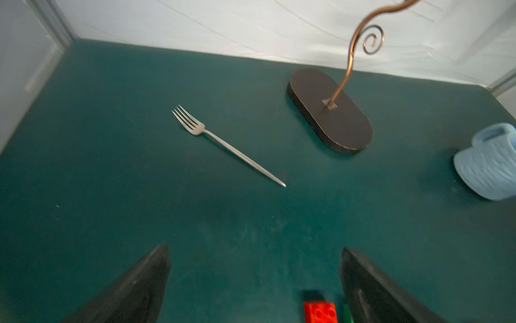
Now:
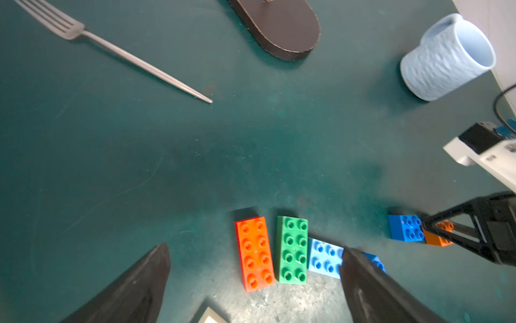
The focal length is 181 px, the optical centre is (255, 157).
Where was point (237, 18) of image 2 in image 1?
[304, 119]
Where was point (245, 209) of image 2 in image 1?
[312, 291]
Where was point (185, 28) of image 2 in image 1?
[267, 127]
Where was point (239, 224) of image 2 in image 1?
[310, 306]
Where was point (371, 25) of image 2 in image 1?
[417, 124]
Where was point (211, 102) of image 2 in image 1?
[285, 185]
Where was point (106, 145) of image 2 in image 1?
[209, 214]
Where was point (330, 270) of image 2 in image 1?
out of view
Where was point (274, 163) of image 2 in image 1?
[337, 247]
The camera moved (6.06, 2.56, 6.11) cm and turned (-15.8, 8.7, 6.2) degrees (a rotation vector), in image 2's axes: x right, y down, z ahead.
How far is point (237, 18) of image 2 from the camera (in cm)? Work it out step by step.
In image 1: (304, 119)
Lens distortion: small, but non-square pixels can throw off triangulation
Estimated depth ≈ 28.4 cm
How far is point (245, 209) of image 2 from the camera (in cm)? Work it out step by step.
In image 1: (312, 291)
Lens distortion: small, but non-square pixels can throw off triangulation
Estimated depth ≈ 21.5 cm
